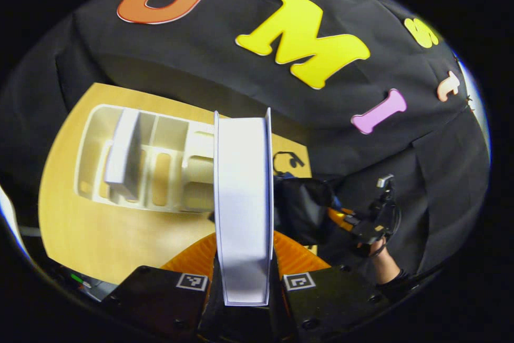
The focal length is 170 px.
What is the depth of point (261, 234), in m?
0.10
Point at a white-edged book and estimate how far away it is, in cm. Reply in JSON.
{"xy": [243, 202], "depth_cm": 10.2}
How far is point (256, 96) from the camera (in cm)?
55.3
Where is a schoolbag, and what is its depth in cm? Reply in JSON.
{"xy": [301, 206], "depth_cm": 47.1}
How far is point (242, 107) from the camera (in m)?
0.62
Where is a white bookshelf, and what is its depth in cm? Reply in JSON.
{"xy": [143, 164], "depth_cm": 44.4}
